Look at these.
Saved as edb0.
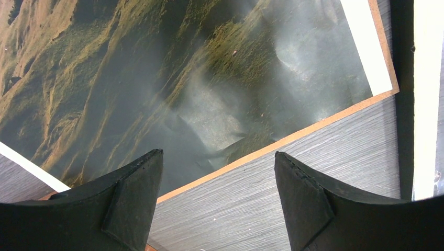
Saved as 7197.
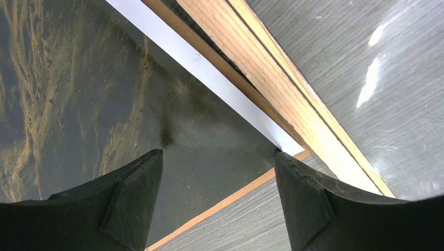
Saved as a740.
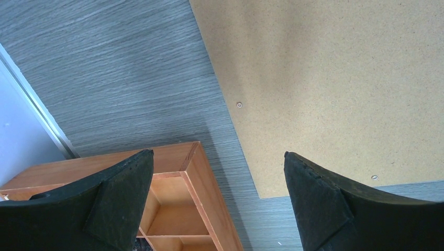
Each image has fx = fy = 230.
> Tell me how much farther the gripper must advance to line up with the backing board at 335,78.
around 2.5 inches
